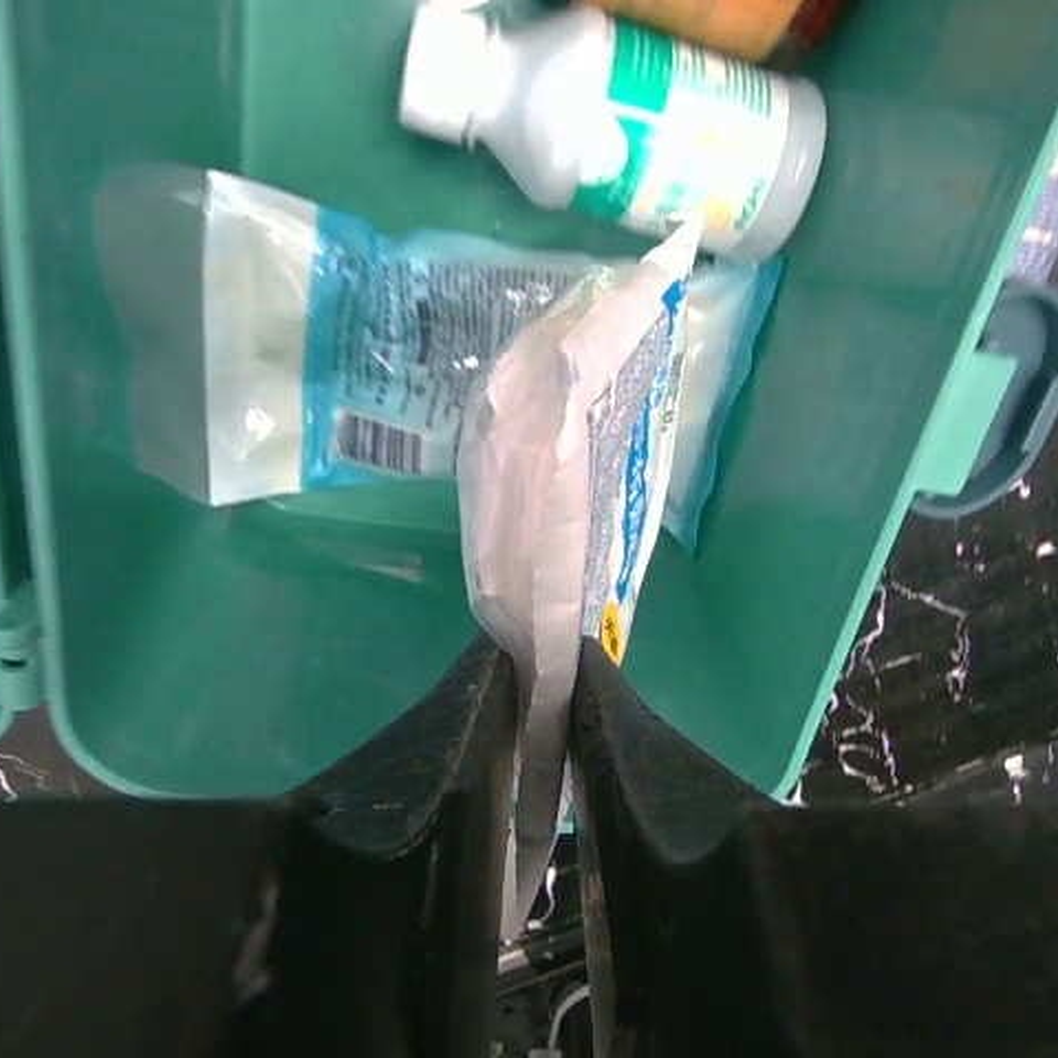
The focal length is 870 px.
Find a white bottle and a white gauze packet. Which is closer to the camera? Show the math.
White bottle: pixel (613, 120), depth ≈ 19.5 cm
White gauze packet: pixel (569, 417), depth ≈ 9.3 cm
Compare the depths: 9.3 < 19.5
Closer: white gauze packet
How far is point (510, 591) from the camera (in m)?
0.102
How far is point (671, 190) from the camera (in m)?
0.204
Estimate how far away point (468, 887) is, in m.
0.079
